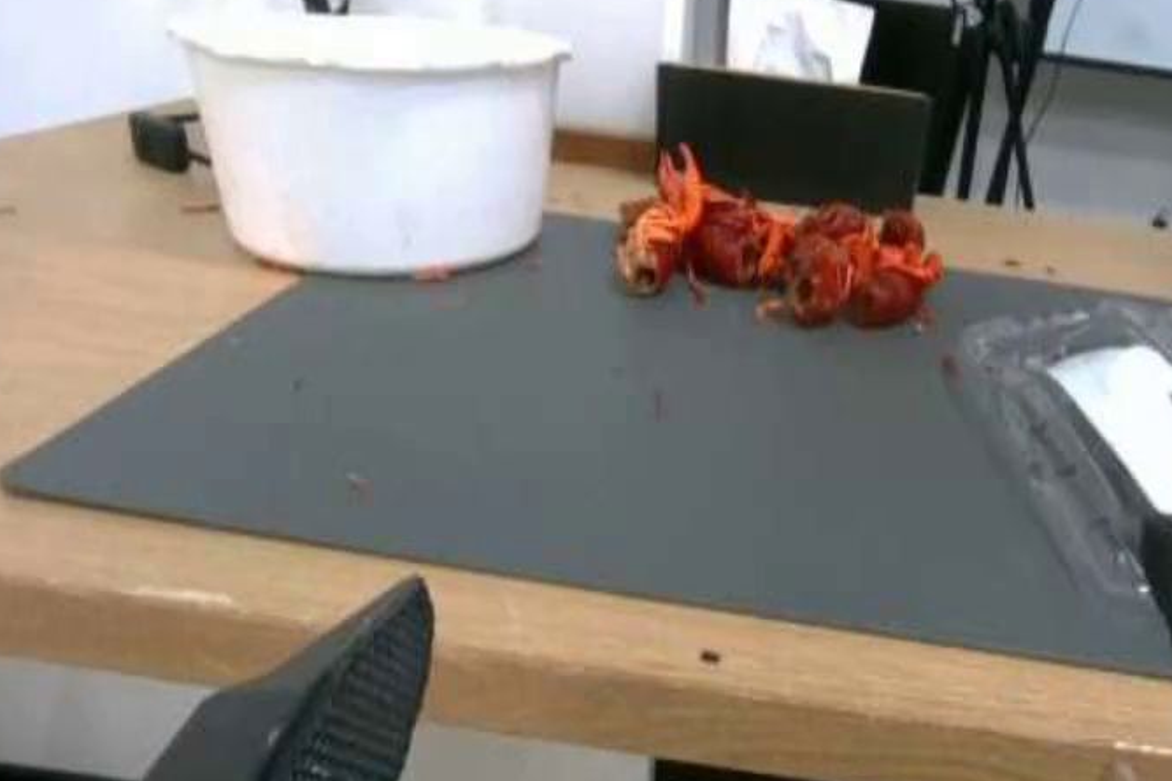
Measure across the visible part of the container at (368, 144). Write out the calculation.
True span ≈ 18.5 cm
Edges: (207, 139), (549, 150)
Span in pixels = √((549 - 207)² + (150 - 139)²) = 342 px
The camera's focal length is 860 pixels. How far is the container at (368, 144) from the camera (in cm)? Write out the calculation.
Depth = focal length · true span / span in pixels = 860 · 18.5 / 342 = 46.5 cm
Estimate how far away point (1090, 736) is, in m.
0.234
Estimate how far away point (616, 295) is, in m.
0.491
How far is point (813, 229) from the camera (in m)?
0.574
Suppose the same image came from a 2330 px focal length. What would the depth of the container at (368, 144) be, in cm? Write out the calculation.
Depth = focal length · true span / span in pixels = 2330 · 18.5 / 342 = 126.0 cm
